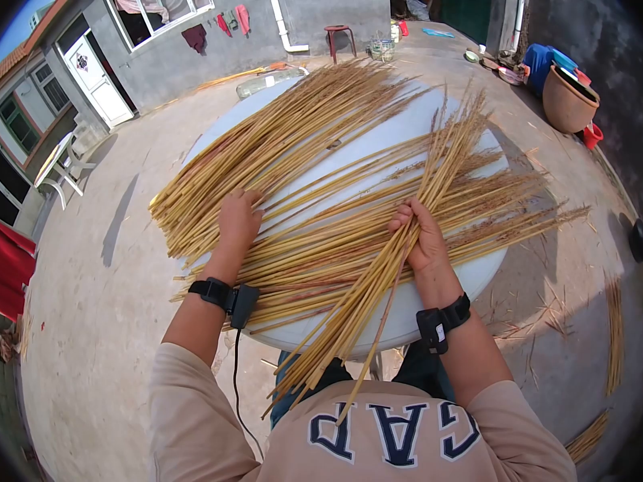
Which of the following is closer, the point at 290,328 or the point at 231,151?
the point at 290,328

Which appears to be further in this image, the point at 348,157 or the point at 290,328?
the point at 348,157

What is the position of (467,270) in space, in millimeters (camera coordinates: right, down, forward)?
(254, 53, 376)

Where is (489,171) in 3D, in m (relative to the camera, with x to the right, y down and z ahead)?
(0.386, -0.158, 0.457)

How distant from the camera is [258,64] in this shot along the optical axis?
7.851 ft

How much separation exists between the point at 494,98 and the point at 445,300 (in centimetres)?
248.8

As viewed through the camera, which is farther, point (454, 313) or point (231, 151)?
point (231, 151)

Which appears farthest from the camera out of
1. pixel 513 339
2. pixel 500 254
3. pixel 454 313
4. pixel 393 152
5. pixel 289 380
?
pixel 513 339

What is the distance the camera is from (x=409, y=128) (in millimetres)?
572

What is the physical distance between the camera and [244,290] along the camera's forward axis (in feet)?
1.173

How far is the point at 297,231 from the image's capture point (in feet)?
1.468

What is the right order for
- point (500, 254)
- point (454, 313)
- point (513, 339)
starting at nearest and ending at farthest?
1. point (454, 313)
2. point (500, 254)
3. point (513, 339)

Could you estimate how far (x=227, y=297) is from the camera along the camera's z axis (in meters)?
0.344

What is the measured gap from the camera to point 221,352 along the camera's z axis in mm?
1038

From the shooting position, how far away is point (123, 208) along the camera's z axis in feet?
5.150

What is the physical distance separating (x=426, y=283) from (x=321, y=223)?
0.210m

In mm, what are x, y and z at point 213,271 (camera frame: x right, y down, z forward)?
(-158, 46, 338)

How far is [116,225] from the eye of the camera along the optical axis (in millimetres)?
1504

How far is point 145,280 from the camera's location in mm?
1269

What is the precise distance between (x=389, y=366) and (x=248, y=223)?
89.1cm

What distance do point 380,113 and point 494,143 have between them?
0.317 meters

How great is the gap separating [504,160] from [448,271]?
378 millimetres

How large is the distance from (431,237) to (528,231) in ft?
0.896
